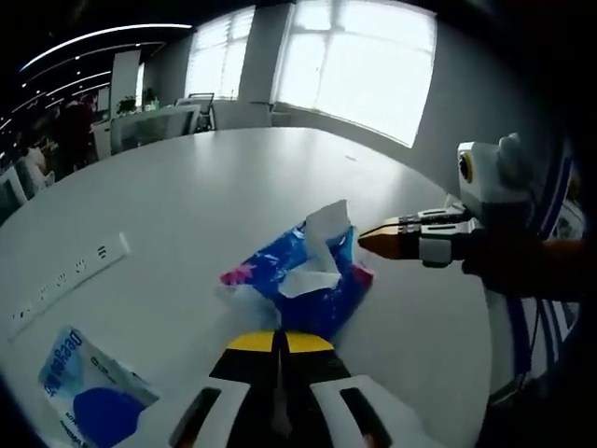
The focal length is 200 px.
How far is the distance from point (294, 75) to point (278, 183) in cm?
216.1

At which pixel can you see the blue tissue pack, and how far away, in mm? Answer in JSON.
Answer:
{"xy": [303, 280], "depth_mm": 136}

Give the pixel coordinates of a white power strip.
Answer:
(65, 275)

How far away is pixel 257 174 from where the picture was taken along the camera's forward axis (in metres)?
0.454

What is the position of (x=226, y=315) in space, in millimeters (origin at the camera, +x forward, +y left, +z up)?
(192, 68, -83)

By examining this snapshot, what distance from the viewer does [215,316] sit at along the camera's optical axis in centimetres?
18.8

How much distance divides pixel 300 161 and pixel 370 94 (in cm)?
155.4

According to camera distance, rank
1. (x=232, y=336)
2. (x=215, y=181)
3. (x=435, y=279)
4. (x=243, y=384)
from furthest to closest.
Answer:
(x=215, y=181), (x=435, y=279), (x=232, y=336), (x=243, y=384)

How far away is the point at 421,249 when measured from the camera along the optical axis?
0.465 ft

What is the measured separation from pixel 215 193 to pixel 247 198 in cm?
6.9

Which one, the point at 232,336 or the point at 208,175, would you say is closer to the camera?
the point at 232,336

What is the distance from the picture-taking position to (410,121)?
1297mm

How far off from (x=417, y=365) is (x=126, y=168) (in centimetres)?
81.0

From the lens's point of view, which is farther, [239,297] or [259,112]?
[259,112]

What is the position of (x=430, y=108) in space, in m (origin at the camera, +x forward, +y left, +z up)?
(1.080, -1.182, 1.077)

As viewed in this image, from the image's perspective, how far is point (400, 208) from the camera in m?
0.451

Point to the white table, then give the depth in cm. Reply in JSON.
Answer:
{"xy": [215, 177], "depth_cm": 41.6}

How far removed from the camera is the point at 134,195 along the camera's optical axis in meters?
0.333

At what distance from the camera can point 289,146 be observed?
2.229 feet

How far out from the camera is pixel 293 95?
1.883 meters
